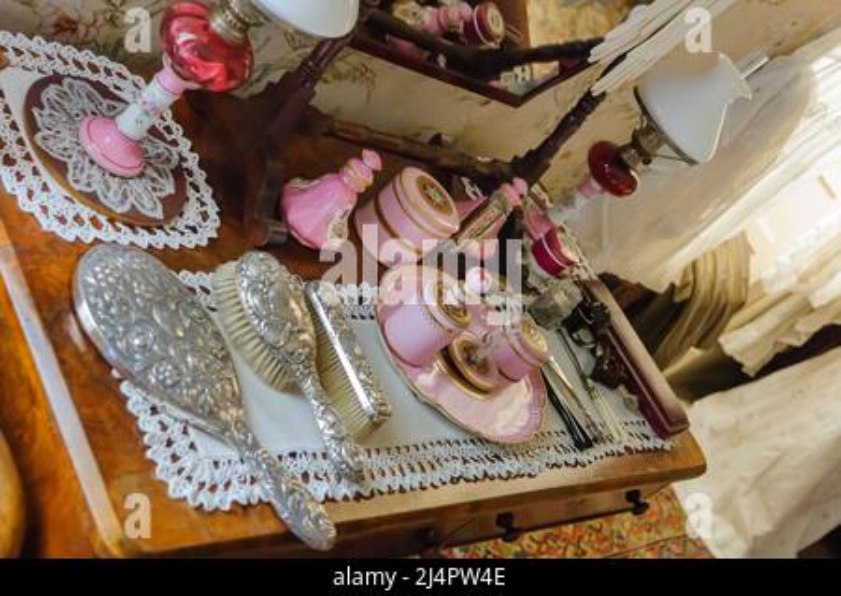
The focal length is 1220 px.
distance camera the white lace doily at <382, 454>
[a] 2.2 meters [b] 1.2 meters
[b]
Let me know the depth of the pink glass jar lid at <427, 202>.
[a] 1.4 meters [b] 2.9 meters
[a]
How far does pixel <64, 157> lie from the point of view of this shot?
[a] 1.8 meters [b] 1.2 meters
[b]
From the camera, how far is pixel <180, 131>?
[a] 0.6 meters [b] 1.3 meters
[b]
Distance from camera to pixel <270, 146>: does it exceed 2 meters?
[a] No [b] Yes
[a]
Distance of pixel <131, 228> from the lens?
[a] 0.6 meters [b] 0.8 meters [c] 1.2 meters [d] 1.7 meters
[c]
